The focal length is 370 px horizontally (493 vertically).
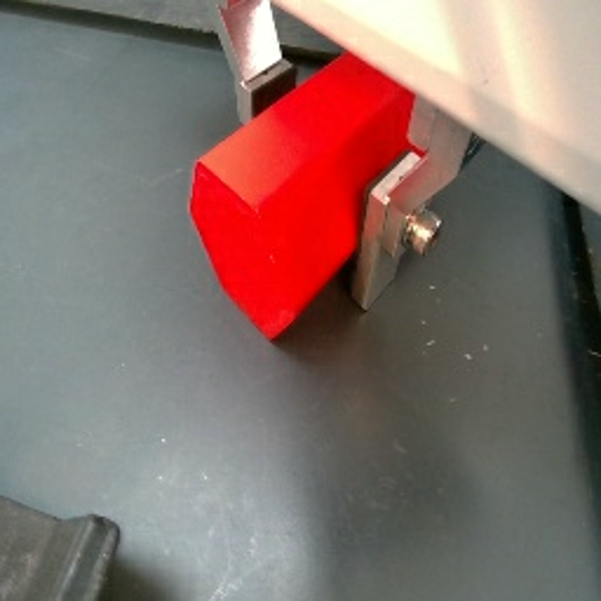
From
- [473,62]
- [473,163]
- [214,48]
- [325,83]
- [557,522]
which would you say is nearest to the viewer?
[473,62]

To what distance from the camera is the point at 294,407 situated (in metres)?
0.117

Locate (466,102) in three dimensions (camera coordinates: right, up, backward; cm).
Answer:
(3.2, 2.8, -6.8)

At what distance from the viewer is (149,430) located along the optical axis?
0.373 ft

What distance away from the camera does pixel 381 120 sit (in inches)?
4.74

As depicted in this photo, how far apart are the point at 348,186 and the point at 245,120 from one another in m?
0.055

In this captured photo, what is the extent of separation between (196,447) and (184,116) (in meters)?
0.139

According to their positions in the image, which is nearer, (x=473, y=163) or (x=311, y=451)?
(x=311, y=451)

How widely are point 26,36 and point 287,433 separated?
0.268m

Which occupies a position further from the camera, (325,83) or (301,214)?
(325,83)

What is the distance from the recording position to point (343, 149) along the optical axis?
0.365 feet

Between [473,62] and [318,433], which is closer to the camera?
[473,62]

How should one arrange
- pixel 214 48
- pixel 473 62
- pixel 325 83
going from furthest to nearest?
1. pixel 214 48
2. pixel 325 83
3. pixel 473 62

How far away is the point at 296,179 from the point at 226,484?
0.069 meters

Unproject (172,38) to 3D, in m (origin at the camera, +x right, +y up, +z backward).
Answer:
(-0.077, 0.127, -0.234)

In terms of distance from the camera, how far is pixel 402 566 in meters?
0.096

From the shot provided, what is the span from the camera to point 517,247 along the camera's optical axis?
149 millimetres

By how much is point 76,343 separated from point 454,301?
0.137 meters

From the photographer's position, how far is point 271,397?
11.9 centimetres

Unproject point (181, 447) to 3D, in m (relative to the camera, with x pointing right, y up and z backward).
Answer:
(-0.034, -0.033, -0.111)

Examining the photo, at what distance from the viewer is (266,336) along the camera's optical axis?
12.9 cm

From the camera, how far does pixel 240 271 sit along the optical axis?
0.118 metres

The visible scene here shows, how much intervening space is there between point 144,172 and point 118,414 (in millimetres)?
94
